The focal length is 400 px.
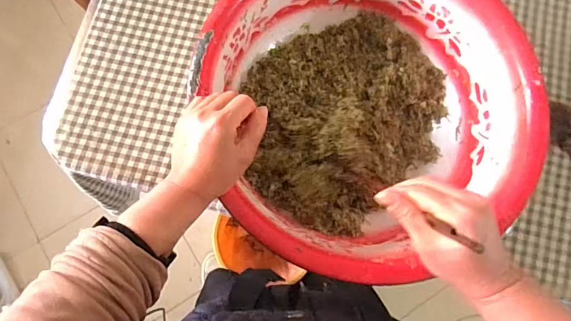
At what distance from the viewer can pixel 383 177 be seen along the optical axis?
0.533m

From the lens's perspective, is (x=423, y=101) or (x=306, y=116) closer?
(x=306, y=116)

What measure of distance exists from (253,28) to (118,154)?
253 mm

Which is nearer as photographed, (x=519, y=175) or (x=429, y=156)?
(x=519, y=175)

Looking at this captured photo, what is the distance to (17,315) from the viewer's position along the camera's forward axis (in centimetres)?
26.8

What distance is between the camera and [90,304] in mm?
291

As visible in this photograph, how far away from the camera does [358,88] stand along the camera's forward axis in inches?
21.10

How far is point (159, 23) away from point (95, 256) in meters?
0.383

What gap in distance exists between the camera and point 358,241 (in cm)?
49.7

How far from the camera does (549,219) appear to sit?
0.589 m

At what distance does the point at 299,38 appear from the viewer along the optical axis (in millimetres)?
557

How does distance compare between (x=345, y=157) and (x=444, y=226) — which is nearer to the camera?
(x=444, y=226)

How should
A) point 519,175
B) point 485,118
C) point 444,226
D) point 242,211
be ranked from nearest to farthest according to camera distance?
point 444,226 → point 242,211 → point 519,175 → point 485,118

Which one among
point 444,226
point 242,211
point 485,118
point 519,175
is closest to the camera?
point 444,226

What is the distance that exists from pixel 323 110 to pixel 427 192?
190 mm

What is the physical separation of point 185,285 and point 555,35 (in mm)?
1142

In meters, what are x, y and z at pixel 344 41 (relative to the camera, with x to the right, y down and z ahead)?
(0.082, -0.171, 0.561)

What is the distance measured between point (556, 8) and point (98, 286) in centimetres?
73.2

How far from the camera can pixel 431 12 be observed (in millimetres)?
525

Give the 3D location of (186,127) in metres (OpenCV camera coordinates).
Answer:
(-0.100, -0.034, 0.386)

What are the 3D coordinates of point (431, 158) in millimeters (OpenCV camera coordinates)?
(194, -6, 558)

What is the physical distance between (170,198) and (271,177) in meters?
0.178

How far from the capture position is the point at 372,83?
21.50 inches
